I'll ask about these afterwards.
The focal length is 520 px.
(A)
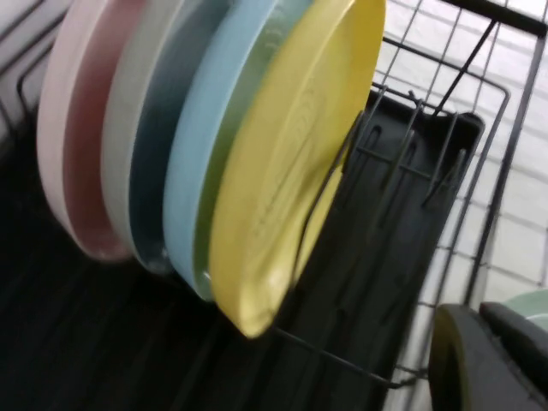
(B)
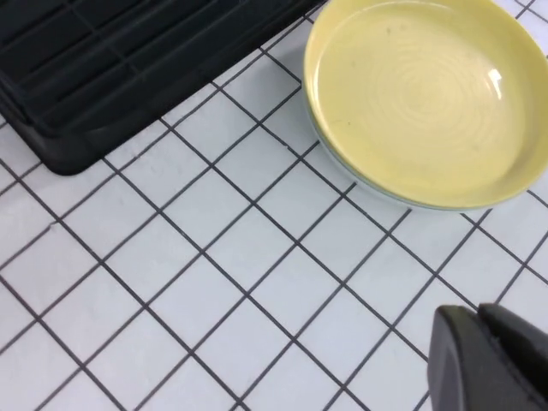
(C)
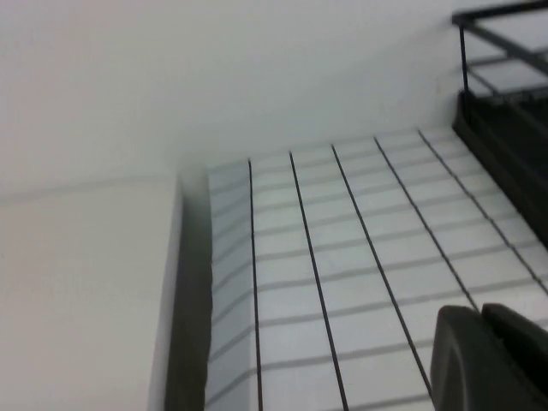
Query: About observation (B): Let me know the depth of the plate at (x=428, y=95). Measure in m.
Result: 0.410 m
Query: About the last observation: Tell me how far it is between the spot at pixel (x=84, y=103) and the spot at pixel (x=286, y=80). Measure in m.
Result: 0.232 m
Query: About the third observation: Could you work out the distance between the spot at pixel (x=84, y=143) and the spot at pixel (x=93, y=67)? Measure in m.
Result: 0.097 m
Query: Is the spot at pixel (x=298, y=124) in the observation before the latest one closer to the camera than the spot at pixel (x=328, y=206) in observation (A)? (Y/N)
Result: N
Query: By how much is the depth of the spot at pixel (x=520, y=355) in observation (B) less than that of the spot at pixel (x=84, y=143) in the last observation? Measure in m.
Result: 0.536 m
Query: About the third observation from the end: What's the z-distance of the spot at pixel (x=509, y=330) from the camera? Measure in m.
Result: 0.099 m
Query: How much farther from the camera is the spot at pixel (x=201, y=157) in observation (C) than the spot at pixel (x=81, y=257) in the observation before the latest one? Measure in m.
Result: 0.279 m
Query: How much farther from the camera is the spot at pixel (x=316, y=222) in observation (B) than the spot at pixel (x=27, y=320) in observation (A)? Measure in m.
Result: 0.082 m
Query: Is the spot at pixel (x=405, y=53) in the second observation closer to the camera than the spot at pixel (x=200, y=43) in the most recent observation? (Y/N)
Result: Y
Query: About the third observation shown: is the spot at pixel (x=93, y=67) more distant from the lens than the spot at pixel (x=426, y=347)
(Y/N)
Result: Y
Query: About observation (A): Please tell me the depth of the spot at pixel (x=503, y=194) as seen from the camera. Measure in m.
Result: 0.412 m
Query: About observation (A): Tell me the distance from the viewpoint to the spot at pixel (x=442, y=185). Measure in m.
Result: 0.398 m
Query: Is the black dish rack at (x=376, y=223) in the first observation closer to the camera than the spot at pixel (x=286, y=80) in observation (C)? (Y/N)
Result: Y
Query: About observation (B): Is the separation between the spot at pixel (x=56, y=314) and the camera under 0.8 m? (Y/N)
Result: Y
